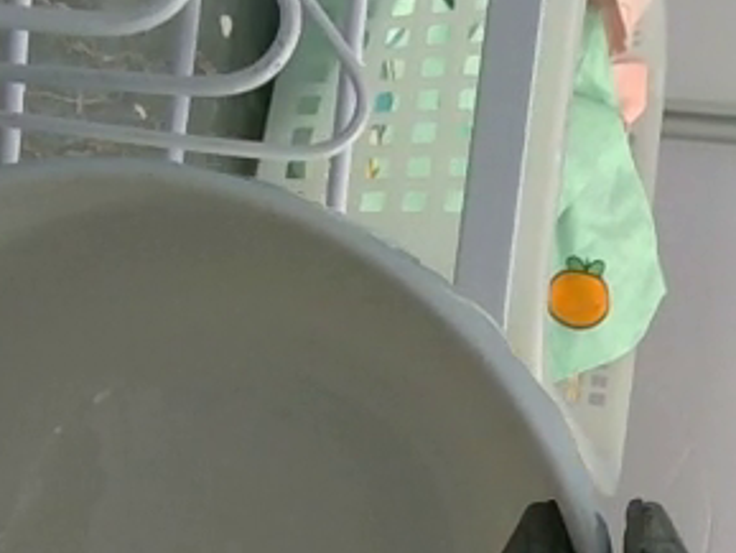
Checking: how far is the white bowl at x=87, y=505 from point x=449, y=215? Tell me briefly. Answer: The segment joining the white bowl at x=87, y=505 and point x=449, y=215 has a length of 166mm.
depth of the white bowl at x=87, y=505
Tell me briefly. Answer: The range from the camera to the white bowl at x=87, y=505 is 172mm.
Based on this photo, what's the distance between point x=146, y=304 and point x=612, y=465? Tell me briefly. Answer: The real-world distance between point x=146, y=304 and point x=612, y=465 is approximately 462mm.
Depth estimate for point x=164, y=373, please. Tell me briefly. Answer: The camera sees point x=164, y=373 at a depth of 167mm.
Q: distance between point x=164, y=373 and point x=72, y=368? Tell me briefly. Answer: The distance separating point x=164, y=373 and point x=72, y=368 is roughly 12mm.
